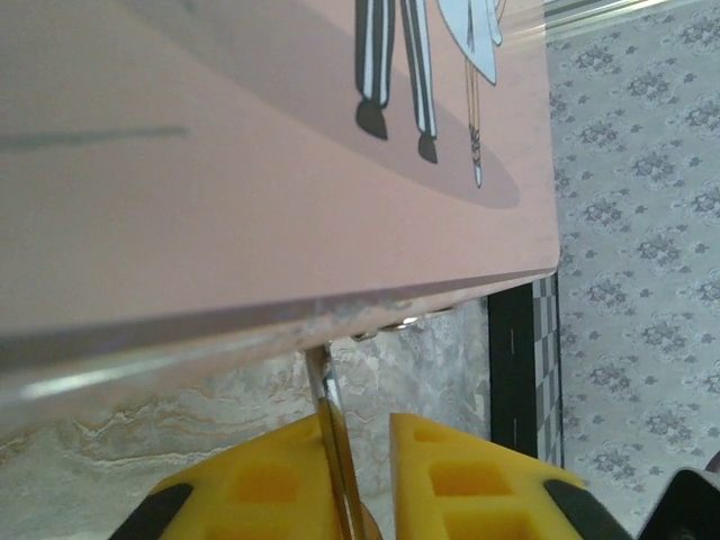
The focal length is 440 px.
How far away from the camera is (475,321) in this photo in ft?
1.23

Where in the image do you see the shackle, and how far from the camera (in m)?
(329, 416), 0.070 m

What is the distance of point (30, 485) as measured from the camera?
0.09 meters

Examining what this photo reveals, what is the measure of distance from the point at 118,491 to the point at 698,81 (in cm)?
75.2

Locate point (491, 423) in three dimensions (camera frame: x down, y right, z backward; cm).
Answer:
(14.0, 11.5, -40.2)

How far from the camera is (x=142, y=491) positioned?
109 mm

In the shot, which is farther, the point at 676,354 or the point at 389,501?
the point at 676,354

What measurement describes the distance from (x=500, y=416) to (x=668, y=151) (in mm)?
451

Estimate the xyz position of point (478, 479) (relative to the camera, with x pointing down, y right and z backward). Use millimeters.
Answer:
(32, 18, -68)

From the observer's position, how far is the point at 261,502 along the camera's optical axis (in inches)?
2.36

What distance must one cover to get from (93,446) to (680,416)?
25.93 inches

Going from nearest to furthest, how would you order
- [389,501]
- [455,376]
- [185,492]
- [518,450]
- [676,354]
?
1. [185,492]
2. [389,501]
3. [455,376]
4. [518,450]
5. [676,354]

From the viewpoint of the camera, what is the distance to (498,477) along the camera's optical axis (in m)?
0.07

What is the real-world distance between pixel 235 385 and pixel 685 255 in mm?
627

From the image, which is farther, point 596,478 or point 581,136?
point 581,136

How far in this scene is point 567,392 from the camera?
61.4 centimetres

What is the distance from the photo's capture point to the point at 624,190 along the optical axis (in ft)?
2.00

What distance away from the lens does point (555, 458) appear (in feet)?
1.63
